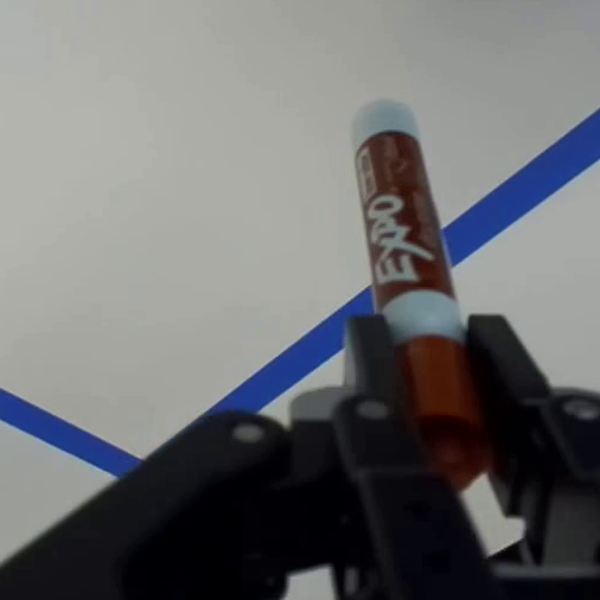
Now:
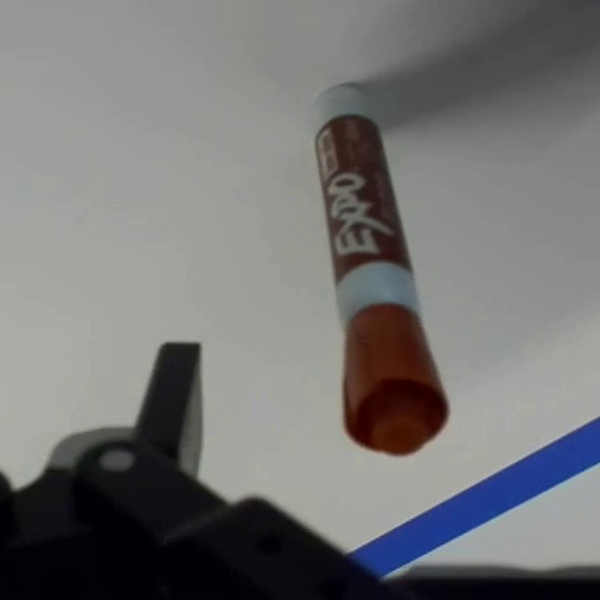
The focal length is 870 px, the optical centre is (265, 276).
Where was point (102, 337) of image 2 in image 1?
[121, 127]
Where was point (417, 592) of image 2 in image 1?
on the gripper
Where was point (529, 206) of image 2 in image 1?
out of view
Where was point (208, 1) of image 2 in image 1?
out of view
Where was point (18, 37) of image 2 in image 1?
out of view
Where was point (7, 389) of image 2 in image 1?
[56, 177]
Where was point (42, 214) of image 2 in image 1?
[66, 26]
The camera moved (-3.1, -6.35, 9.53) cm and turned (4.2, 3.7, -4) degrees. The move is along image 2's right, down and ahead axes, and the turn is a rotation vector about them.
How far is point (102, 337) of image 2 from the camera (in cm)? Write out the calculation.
Match in image 1: (121, 127)
Lens distortion: small
Corrected for the turn = (121, 127) rotated by (-4.2, -3.7, 4) degrees = (73, 179)
Parallax in y = 179 − 337 = -158 px
Pixels from centre = 179 − 276 = -97 px
Depth = (focal length × move down − pixels from centre × move ahead) / parallax = (870 × (-6.35) − (-97) × 9.53) / (-158) = (-5524.5 − (-924.41)) / (-158) = -4600.09 / (-158) = 29.1 cm
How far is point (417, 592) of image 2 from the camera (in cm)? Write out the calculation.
Match in image 1: it moves with the camera, so can't triangulate
Depth by eye ≈ 9.4 cm
